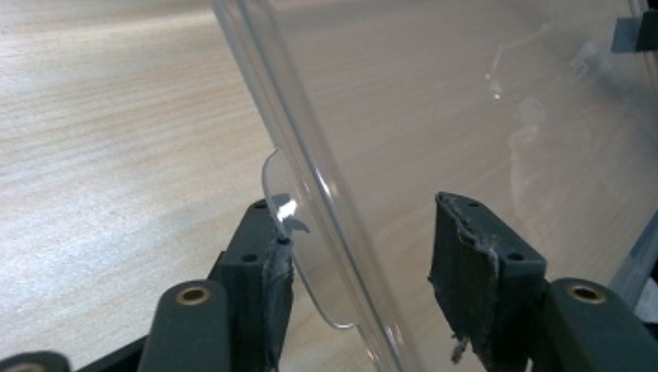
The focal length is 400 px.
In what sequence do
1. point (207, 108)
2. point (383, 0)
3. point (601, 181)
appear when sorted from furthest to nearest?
point (601, 181) > point (383, 0) > point (207, 108)

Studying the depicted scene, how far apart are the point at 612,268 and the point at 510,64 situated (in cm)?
12.5

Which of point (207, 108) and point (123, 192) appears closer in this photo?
point (123, 192)

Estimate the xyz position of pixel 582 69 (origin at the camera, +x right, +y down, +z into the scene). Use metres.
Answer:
(0.176, -0.080, 0.279)

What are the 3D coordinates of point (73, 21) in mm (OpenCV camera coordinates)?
(-81, -52, 129)

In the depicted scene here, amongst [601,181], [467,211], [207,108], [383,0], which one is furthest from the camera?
[601,181]

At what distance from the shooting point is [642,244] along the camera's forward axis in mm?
225

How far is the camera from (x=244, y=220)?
3.69 inches

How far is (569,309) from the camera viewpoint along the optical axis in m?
0.062

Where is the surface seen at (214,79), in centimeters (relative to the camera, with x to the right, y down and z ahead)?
(-4.0, -3.8, 14.4)

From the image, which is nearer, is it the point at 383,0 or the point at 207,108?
the point at 207,108

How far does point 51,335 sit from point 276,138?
0.252 feet

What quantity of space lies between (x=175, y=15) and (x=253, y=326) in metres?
0.124

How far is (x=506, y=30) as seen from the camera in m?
0.252

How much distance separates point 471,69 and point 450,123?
1.85 inches

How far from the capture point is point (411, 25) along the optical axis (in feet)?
0.679

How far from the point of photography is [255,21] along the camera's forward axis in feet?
0.505

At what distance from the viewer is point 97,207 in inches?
4.26

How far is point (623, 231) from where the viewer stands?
220 mm

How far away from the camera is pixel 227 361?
54 mm

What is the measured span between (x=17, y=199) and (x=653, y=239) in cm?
30.1

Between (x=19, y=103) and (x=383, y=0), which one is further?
(x=383, y=0)

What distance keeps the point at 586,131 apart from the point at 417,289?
18.7 cm
